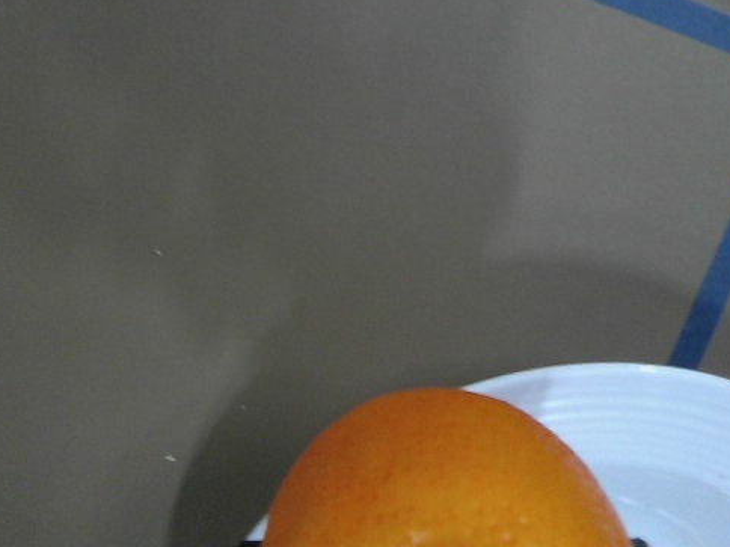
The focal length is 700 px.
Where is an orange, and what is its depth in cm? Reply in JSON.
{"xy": [430, 467], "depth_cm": 12.3}
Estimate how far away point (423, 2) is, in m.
0.20
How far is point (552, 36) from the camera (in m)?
0.20
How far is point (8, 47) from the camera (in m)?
0.19
